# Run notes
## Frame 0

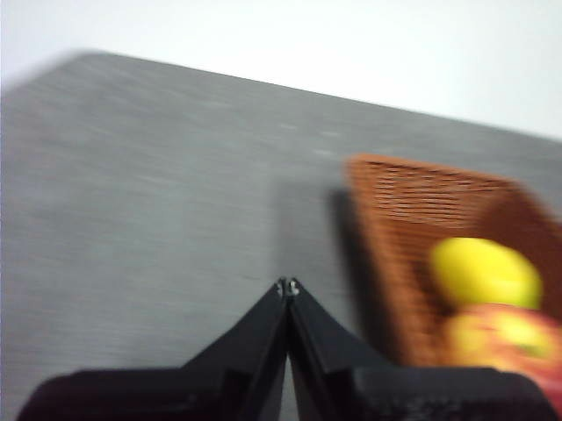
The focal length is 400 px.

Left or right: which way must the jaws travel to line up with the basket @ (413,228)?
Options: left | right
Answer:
right
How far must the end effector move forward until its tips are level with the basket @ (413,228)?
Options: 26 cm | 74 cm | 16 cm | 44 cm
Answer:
26 cm
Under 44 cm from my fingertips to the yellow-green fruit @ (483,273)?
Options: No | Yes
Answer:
Yes
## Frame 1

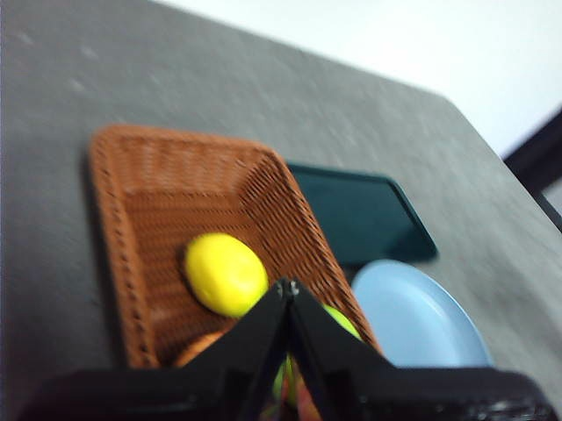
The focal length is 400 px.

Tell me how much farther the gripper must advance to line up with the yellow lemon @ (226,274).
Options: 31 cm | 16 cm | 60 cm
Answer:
16 cm
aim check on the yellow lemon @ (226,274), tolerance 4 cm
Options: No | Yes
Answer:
No
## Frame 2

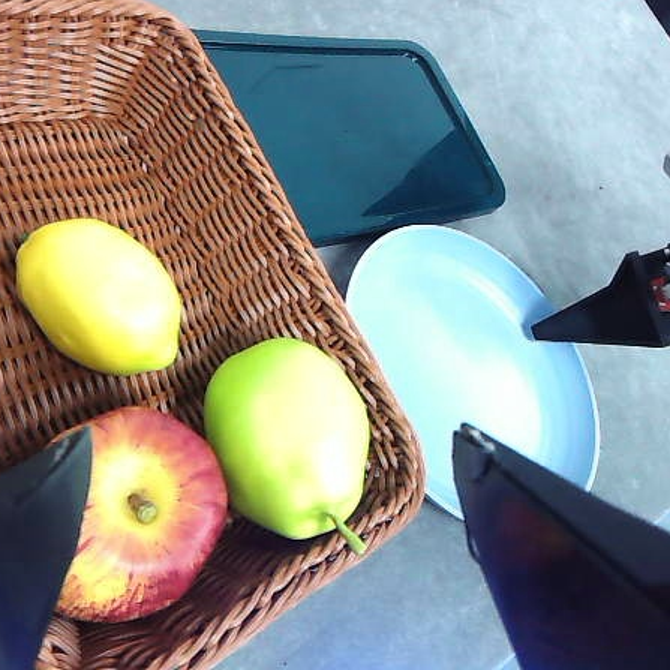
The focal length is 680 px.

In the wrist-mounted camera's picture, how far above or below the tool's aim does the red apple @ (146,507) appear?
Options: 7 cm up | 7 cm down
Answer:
7 cm down
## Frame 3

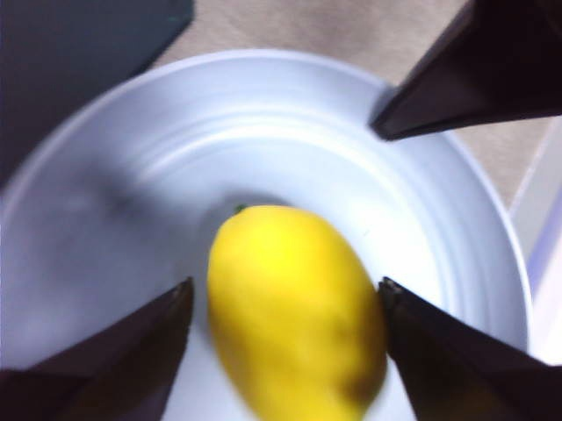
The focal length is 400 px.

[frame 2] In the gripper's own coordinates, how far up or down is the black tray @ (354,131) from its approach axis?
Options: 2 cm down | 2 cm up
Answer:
2 cm up
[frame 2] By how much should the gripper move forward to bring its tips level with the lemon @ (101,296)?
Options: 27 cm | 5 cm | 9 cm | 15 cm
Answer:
15 cm
